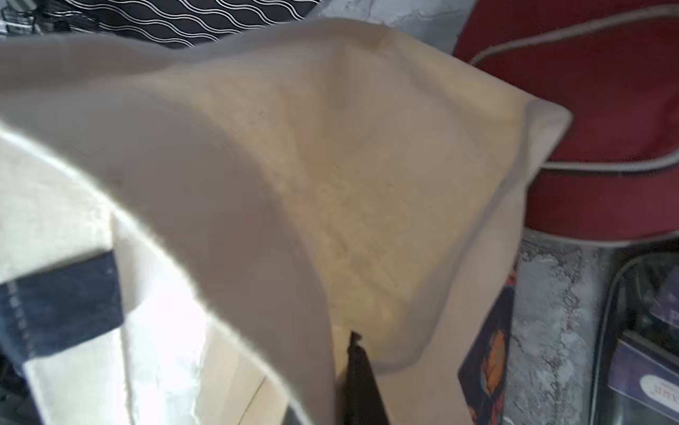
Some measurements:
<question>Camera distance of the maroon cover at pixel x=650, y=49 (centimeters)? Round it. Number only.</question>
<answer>18</answer>
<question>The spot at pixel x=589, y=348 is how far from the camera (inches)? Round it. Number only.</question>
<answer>10</answer>
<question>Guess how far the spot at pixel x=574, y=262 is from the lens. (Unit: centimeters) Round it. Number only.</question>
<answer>25</answer>
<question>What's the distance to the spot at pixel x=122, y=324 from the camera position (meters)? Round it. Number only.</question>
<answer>0.14</answer>
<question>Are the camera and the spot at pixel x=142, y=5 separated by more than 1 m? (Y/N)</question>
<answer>N</answer>
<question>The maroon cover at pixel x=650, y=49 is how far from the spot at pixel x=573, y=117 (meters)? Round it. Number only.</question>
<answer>0.05</answer>
